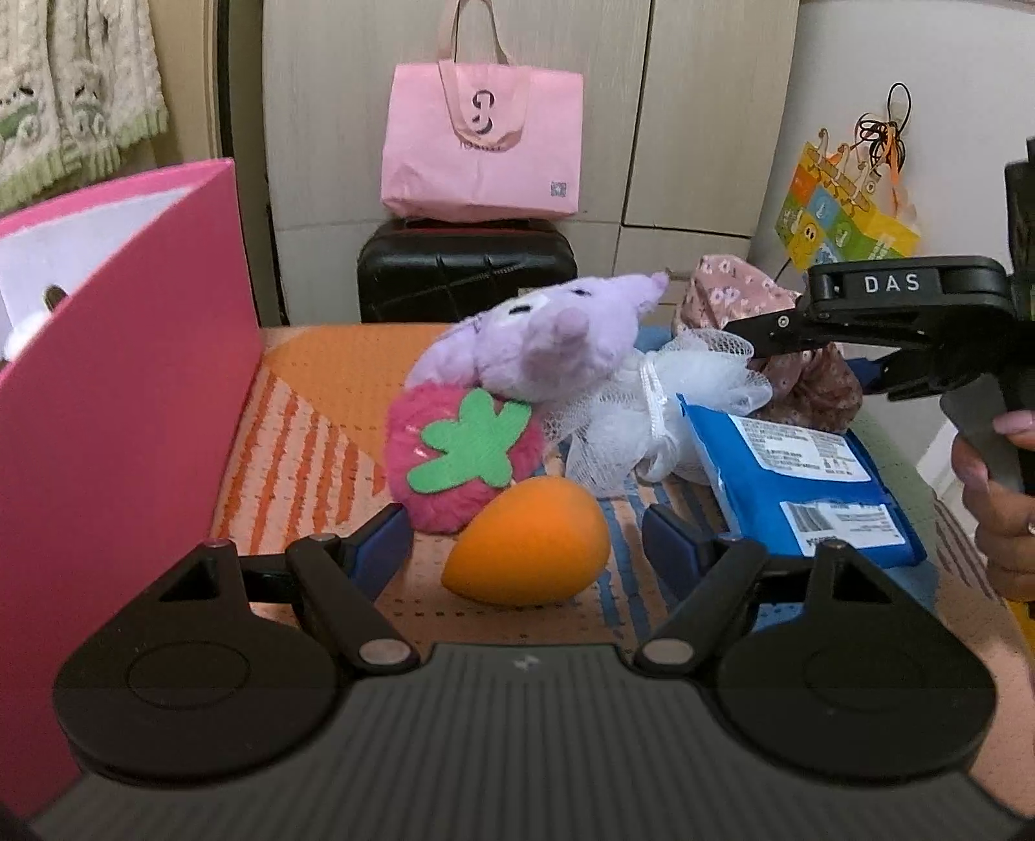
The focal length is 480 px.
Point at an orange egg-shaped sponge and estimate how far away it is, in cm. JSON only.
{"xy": [526, 549], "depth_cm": 13.7}
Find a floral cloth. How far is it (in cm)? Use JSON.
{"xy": [729, 294], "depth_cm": 19.8}
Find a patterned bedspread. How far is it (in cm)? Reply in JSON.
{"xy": [312, 415], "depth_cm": 21.3}
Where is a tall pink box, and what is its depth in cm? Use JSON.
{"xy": [115, 401], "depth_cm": 9.6}
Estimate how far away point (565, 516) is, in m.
0.141
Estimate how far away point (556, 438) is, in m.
0.194
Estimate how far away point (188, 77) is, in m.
0.646
